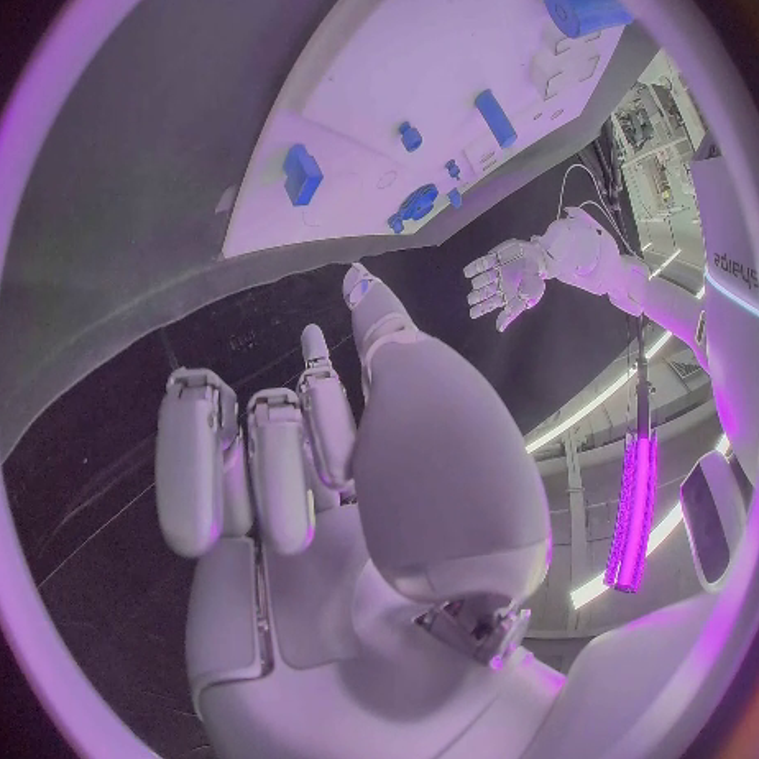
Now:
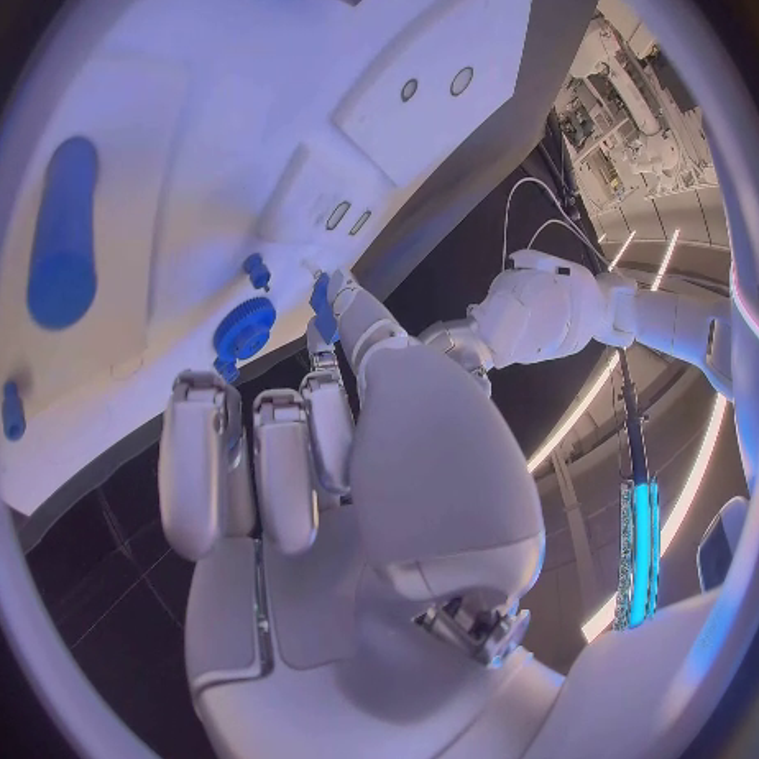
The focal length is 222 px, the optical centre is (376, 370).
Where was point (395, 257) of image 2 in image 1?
[478, 198]
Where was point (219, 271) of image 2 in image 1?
[440, 158]
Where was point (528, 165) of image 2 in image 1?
[583, 154]
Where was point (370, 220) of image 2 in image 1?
[490, 166]
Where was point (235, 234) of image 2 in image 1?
[458, 145]
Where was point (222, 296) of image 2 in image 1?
[429, 172]
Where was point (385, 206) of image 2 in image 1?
[498, 160]
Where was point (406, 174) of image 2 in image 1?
[515, 148]
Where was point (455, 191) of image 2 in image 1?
[529, 163]
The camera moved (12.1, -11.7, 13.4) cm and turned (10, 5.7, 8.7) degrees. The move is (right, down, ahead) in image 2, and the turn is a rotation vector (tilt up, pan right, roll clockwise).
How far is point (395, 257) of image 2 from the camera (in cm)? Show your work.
In image 1: (478, 198)
Lens distortion: too large to triangulate
Estimated depth ≈ 39.9 cm
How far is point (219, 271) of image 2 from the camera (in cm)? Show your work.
In image 1: (440, 158)
Lens distortion: too large to triangulate
Estimated depth ≈ 11.1 cm
